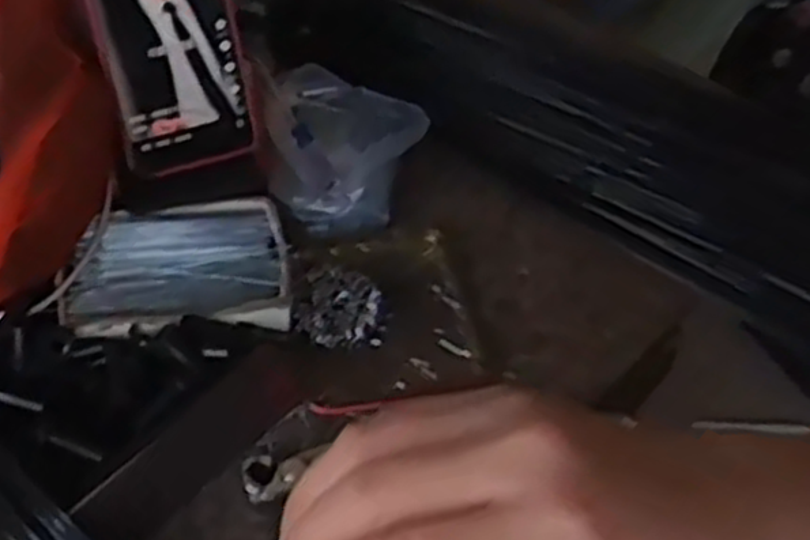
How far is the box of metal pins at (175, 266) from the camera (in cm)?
56.9
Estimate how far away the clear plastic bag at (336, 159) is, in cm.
62.7
